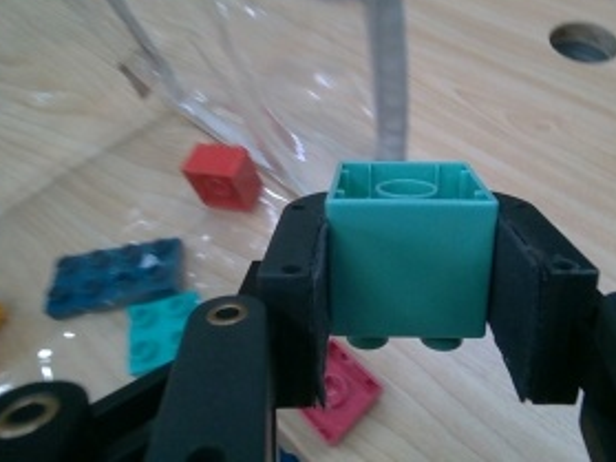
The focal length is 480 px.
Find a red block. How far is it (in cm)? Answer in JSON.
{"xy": [219, 169], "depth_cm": 24.4}
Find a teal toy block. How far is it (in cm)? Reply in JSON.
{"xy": [411, 211], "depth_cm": 8.8}
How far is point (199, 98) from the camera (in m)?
0.31
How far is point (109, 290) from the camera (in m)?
0.23
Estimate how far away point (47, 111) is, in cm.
32.8
